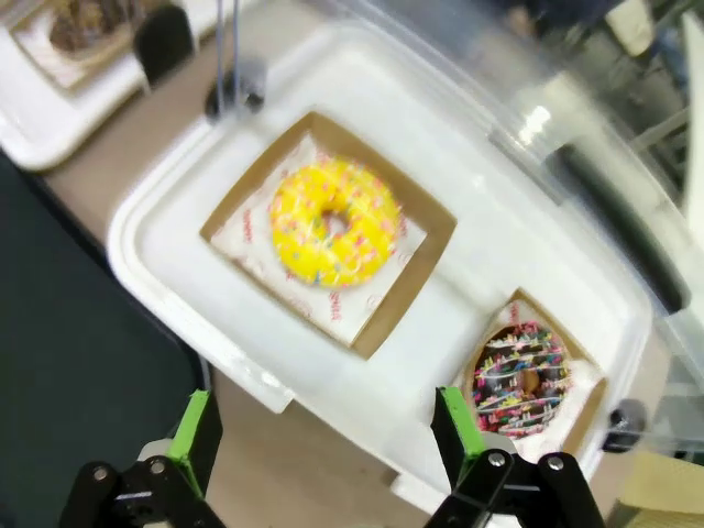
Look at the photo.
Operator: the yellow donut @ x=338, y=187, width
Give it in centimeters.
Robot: 9.0 cm
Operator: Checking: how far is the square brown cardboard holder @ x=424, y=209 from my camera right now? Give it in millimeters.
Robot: 301 mm
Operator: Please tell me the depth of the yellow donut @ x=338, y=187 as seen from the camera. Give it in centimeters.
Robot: 27.1 cm
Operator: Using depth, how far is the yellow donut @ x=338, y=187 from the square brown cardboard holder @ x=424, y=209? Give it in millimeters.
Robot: 72 mm
